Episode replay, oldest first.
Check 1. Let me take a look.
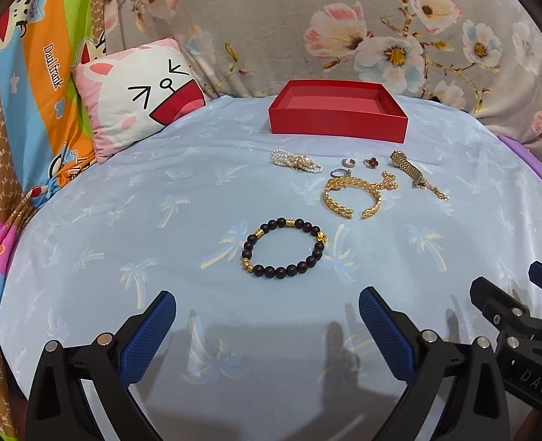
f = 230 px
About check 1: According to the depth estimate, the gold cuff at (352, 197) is 0.221 metres from the camera.
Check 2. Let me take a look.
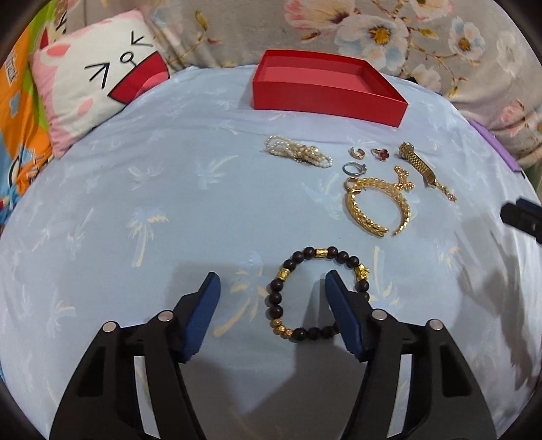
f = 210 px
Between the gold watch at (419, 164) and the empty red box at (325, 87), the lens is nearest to the gold watch.
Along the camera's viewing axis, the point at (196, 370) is 0.090 metres out.
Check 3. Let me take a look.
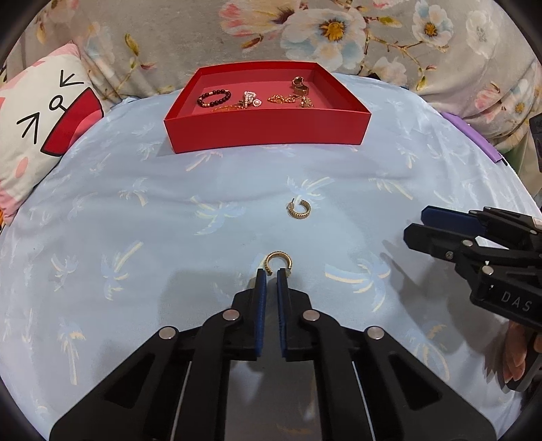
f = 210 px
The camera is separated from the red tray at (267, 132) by 0.221 metres.
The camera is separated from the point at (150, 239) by 0.146 metres.
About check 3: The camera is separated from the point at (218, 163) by 0.210 metres.
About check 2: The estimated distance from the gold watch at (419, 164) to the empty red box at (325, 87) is 0.162 metres.
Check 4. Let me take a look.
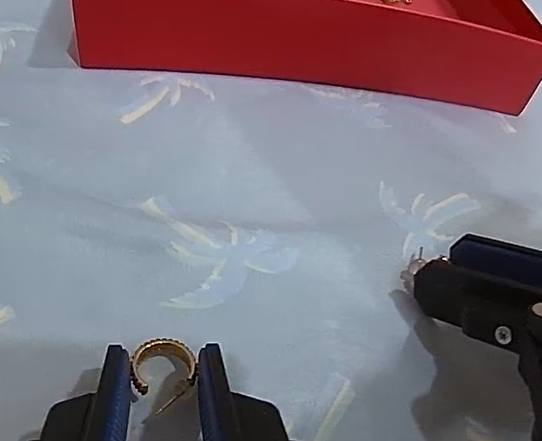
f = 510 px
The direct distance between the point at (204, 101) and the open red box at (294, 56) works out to 0.047 metres.
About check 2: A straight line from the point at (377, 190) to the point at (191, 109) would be 0.302 metres long.
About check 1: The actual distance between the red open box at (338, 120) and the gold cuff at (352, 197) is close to 0.184 metres.
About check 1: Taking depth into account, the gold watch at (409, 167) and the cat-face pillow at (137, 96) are 0.596 metres apart.
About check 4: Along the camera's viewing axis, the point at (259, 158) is 0.195 metres out.
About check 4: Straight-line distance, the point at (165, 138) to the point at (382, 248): 0.092 metres.
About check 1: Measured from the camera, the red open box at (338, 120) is 0.335 metres away.
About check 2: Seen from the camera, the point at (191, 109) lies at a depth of 0.293 metres.
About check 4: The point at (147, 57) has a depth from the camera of 0.216 metres.
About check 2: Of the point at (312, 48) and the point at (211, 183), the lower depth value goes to the point at (211, 183).
